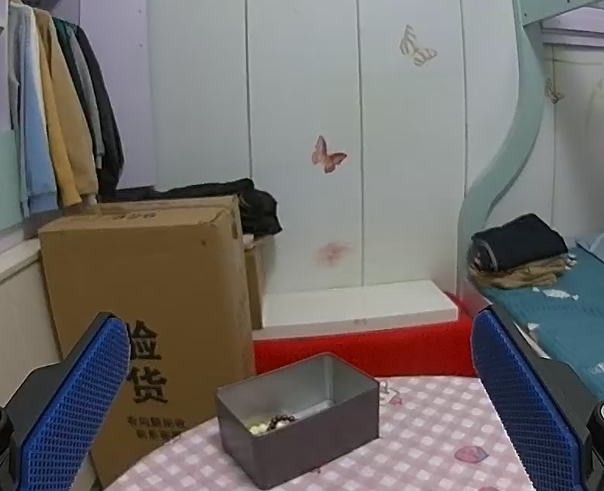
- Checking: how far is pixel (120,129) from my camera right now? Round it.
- From the viewpoint of this photo, pixel (120,129) is 5 feet away.
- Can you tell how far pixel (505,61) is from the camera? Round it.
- Pixel (505,61) sits 5 feet from the camera.
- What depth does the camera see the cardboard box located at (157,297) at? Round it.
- The cardboard box located at (157,297) lies at roughly 3 feet from the camera.
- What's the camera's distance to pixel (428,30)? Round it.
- From where the picture was taken, pixel (428,30) is about 5 feet away.
